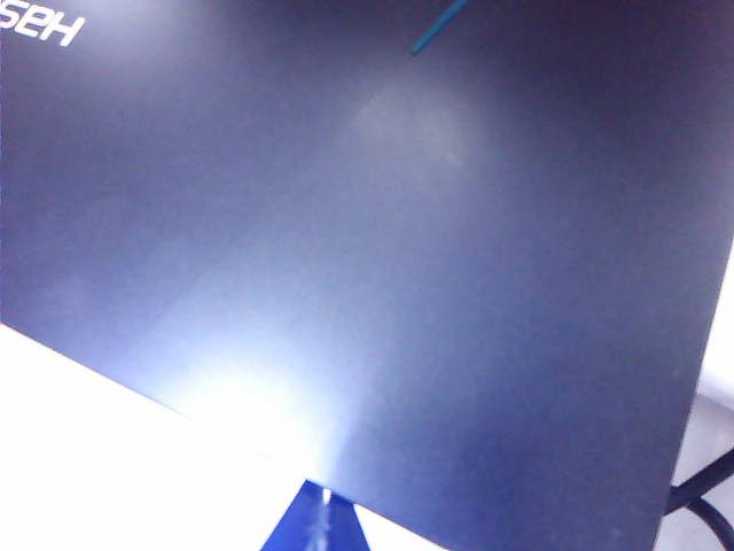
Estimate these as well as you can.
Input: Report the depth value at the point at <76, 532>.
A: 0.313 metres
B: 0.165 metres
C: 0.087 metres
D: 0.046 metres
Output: B
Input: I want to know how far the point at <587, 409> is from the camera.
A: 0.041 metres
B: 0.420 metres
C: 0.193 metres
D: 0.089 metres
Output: D
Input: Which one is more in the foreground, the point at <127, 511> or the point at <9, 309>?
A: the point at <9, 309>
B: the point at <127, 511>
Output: A
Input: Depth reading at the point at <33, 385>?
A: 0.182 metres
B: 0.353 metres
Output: A
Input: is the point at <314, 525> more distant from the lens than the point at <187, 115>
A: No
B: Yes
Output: A
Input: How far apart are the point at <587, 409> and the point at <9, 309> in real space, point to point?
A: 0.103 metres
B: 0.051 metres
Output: A
